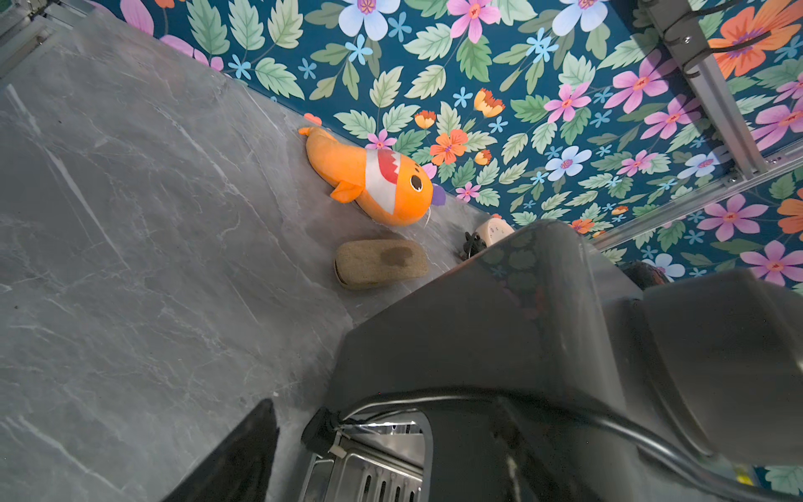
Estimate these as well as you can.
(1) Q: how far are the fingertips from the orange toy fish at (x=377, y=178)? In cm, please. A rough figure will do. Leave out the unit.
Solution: 33
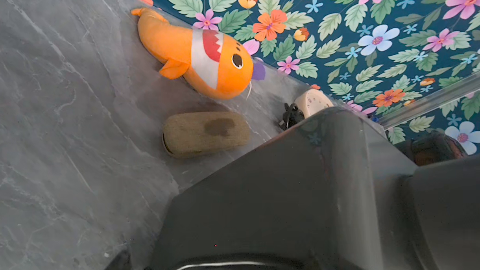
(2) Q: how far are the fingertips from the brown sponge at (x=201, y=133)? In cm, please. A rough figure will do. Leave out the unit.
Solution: 30
